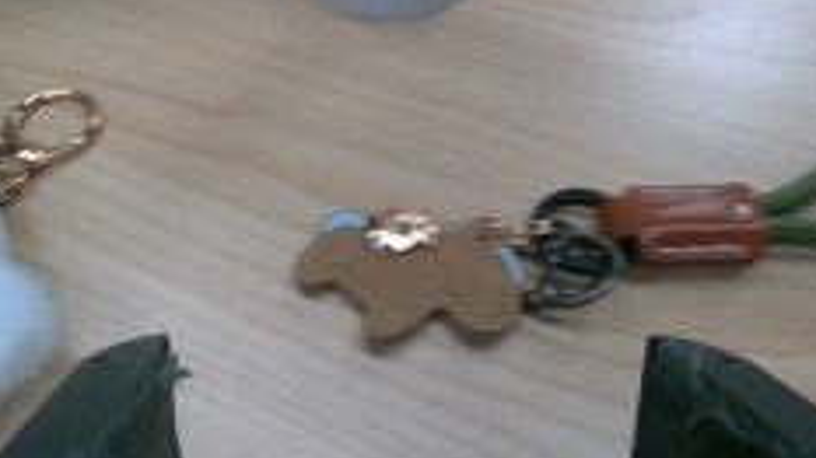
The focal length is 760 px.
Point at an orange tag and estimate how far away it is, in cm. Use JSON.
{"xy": [695, 225], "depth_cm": 19.2}
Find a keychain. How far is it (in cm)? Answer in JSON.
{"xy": [488, 270], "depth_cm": 19.7}
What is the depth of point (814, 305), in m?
0.195
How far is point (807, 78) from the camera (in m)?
0.230
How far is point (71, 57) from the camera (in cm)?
24.1
